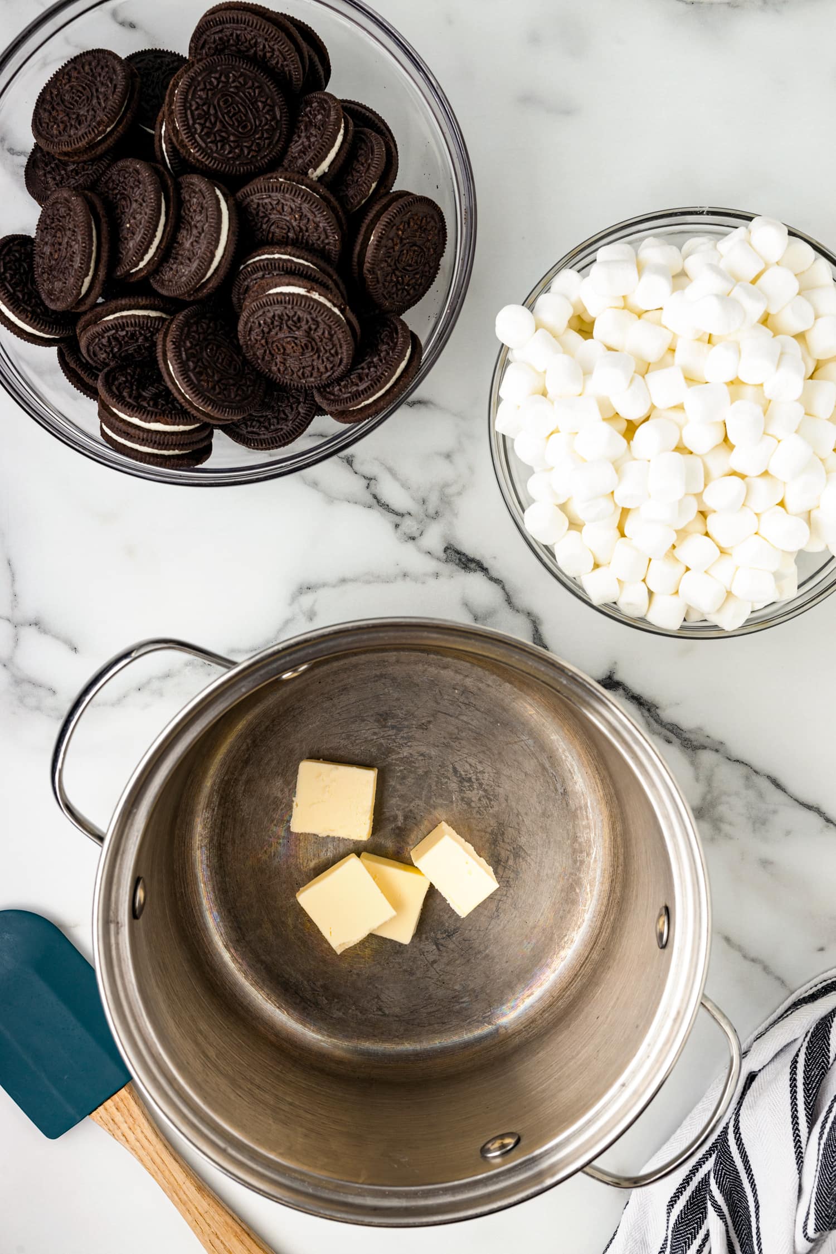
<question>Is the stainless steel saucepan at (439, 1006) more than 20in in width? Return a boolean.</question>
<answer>False</answer>
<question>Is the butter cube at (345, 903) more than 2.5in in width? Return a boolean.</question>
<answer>False</answer>
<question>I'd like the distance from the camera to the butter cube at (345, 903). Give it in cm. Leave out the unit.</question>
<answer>48.5</answer>
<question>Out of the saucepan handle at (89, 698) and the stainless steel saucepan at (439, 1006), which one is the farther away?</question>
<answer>stainless steel saucepan</answer>
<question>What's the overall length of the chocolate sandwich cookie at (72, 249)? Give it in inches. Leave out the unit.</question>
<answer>1.7</answer>
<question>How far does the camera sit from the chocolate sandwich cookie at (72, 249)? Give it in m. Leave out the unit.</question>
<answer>0.393</answer>
